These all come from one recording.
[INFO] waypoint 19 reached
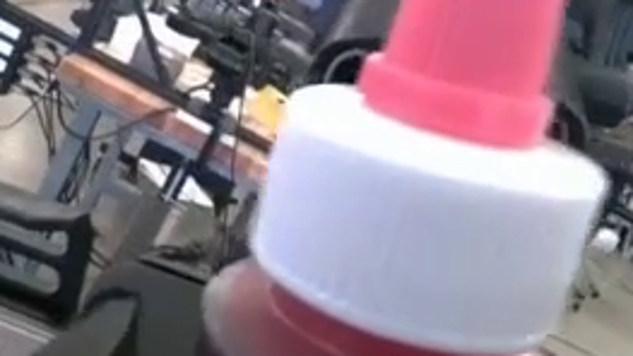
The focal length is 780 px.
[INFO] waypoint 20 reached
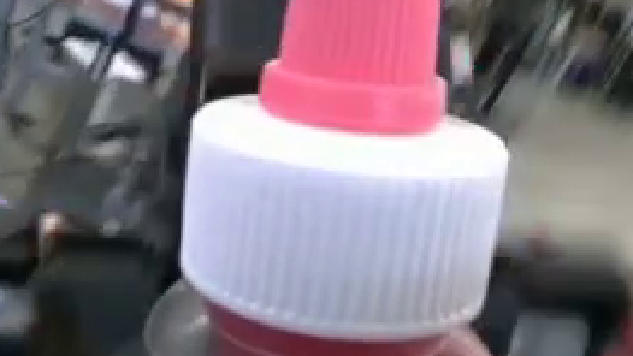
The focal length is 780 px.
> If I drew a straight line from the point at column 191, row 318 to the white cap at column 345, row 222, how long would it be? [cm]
approx 1.7 centimeters
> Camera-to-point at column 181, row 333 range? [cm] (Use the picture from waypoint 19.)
12.6 centimeters, roughly.
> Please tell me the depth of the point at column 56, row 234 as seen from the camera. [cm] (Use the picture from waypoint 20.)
Roughly 18.2 centimeters from the viewpoint.
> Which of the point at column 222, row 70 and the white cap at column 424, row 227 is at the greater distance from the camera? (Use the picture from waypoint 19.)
The point at column 222, row 70 is the farther one.
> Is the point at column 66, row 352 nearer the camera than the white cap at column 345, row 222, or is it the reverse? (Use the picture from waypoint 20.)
The white cap at column 345, row 222 is in front.
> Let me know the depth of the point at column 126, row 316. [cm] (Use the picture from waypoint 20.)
The point at column 126, row 316 sits about 17.0 centimeters away.
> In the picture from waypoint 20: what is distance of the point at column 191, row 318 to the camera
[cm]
That's 6.4 centimeters.
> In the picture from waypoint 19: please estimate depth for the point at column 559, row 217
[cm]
Depth: 6.8 centimeters.
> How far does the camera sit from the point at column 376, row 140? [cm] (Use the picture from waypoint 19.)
It's about 6.7 centimeters away.
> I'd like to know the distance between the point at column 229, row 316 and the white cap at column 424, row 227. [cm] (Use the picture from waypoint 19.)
Around 2.2 centimeters, point to point.
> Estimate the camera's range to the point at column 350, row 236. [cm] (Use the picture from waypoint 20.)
The camera is 5.6 centimeters from the point at column 350, row 236.
